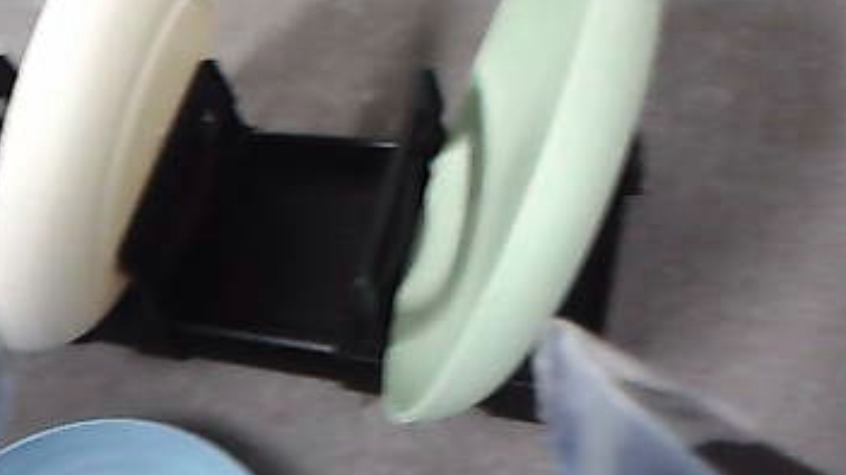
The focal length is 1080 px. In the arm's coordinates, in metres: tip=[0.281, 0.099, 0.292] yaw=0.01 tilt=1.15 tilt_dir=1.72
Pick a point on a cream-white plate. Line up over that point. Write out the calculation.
Cream-white plate: pixel (102, 136)
Where the gripper would land: below the picture
Offset right in the picture ≈ -0.096 m
Offset up in the picture ≈ 0.173 m
Picture right, in the arm's axes = (cos(yaw), sin(yaw)) = (cos(0.01), sin(0.01)) = (1.000, 0.010)
Picture up, in the arm's axes = (-sin(yaw), cos(yaw)) = (-0.010, 1.000)
Move = offset right * picture right + offset up * picture up = -0.096 * (1.000, 0.010) + 0.173 * (-0.010, 1.000) = (-0.098, 0.172) m
Target = tip + move = (0.281, 0.099) + (-0.098, 0.172) = (0.183, 0.271) m
Length of the move = sqrt((-0.098)^2 + 0.172^2) = 0.198 m
Lined up to begin with (within 0.02 m)? 0.198 >= 0.02, so no
